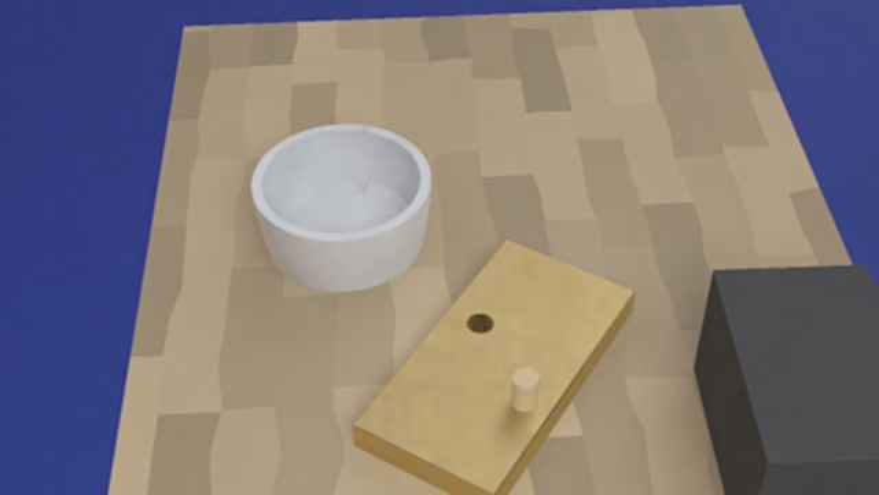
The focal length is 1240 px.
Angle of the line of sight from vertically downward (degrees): 46
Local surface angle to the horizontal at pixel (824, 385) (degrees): 0
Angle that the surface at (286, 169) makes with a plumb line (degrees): 5
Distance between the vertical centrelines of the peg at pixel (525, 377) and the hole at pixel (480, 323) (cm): 4
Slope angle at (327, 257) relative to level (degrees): 85
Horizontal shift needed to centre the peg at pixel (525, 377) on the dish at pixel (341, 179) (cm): 11
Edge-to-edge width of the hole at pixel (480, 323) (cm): 1
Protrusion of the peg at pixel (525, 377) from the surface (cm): 1
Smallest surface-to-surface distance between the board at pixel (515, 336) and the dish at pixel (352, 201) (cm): 3
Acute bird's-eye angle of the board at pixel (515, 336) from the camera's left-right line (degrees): 59
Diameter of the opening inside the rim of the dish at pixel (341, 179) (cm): 6
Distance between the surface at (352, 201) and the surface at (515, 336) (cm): 10
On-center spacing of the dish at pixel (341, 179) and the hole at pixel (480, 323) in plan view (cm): 7
